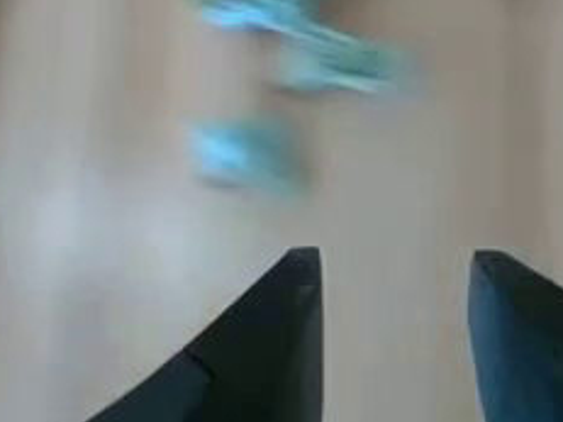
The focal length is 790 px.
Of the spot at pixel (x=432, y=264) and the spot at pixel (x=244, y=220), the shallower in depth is the spot at pixel (x=432, y=264).
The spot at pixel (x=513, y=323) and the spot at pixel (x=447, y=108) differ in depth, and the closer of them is the spot at pixel (x=513, y=323).
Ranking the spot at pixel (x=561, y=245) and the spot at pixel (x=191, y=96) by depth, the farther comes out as the spot at pixel (x=191, y=96).
